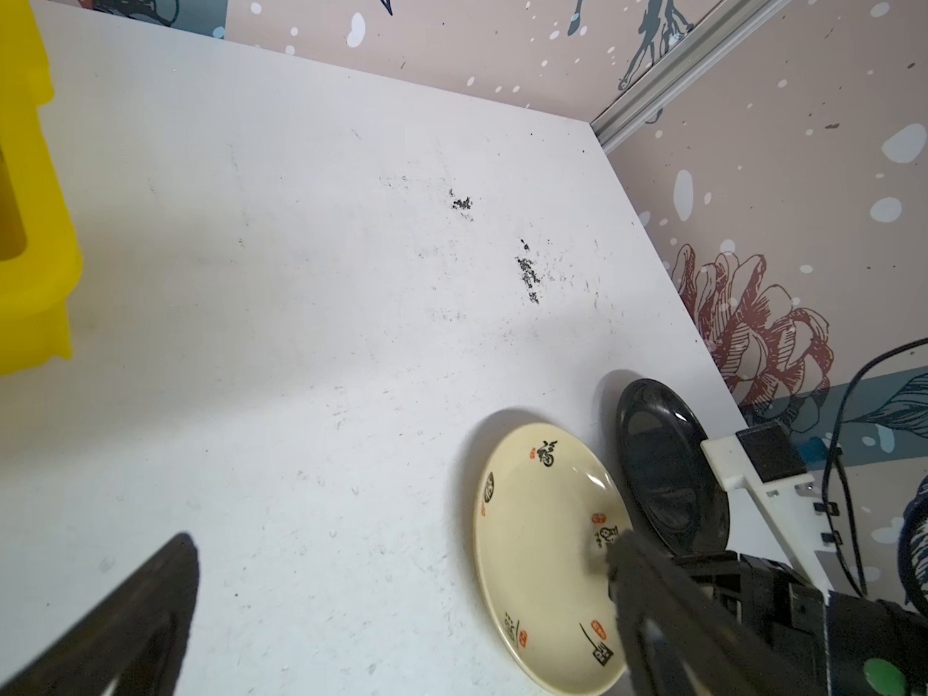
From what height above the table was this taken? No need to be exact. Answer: Roughly 242 millimeters.
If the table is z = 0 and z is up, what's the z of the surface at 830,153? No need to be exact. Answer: Roughly 182 millimeters.
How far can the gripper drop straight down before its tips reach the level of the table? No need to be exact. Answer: Roughly 148 millimeters.
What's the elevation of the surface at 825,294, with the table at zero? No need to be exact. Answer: Roughly 115 millimeters.
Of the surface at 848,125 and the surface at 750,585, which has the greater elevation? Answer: The surface at 848,125.
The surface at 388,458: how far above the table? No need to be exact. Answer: Roughly 0 millimeters.
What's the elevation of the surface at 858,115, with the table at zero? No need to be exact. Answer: Roughly 215 millimeters.
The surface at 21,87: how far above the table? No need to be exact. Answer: Roughly 97 millimeters.
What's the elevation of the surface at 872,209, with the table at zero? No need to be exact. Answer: Roughly 184 millimeters.
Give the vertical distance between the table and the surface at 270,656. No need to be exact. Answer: Roughly 0 millimeters.
